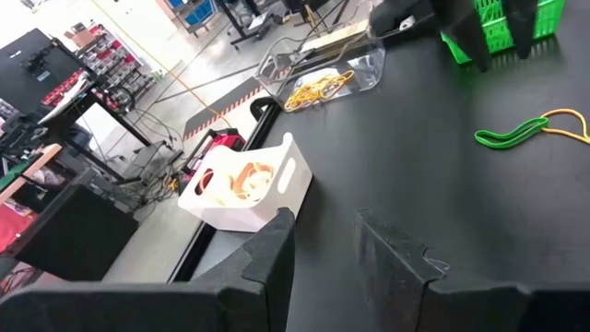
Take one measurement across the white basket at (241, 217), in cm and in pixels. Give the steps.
Actual span ~ 22.7 cm
Edges: (178, 200), (312, 174)
Span in the image = sqrt((312 - 178)**2 + (200 - 174)**2) = 136 px
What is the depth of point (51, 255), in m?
2.059
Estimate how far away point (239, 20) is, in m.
4.737
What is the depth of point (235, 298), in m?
0.043
